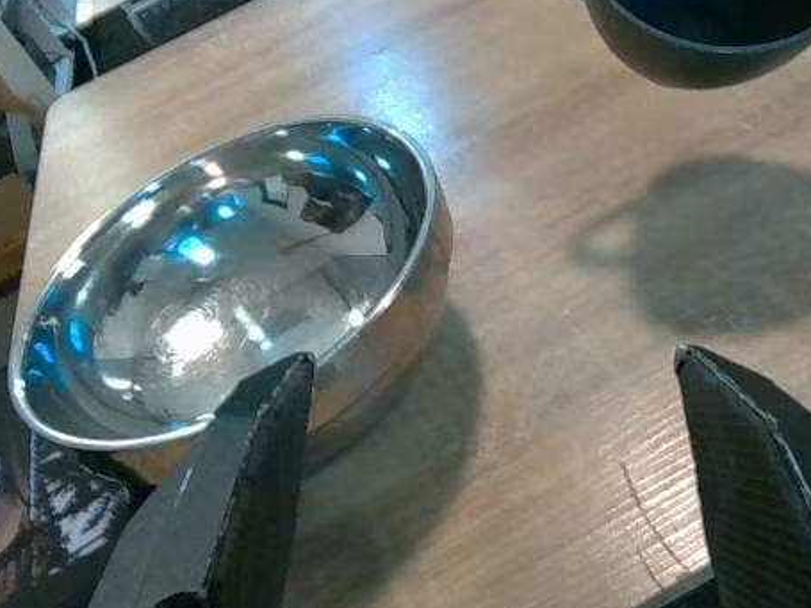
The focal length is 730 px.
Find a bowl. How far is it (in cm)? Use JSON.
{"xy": [234, 280], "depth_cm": 32.2}
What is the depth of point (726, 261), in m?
0.297
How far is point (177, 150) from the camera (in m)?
0.532
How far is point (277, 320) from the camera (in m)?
0.306
